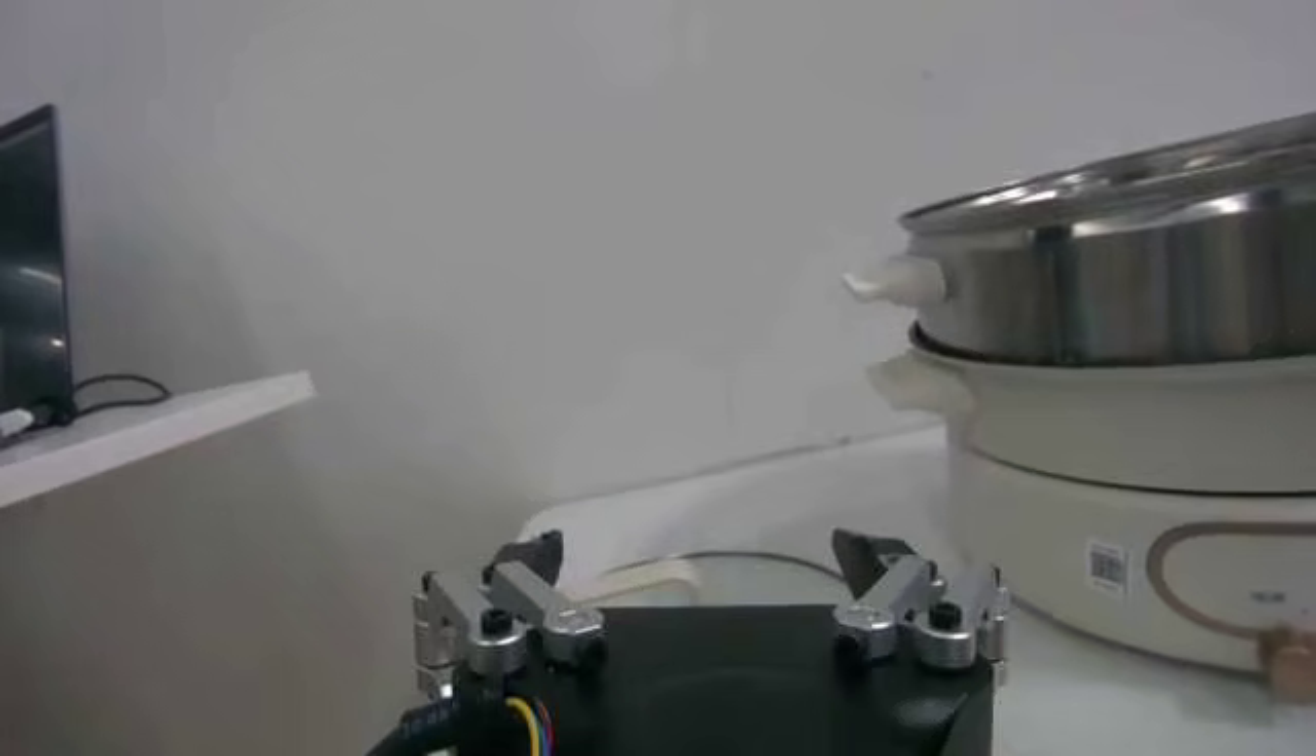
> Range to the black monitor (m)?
0.552
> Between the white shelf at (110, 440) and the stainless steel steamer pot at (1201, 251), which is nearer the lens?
stainless steel steamer pot
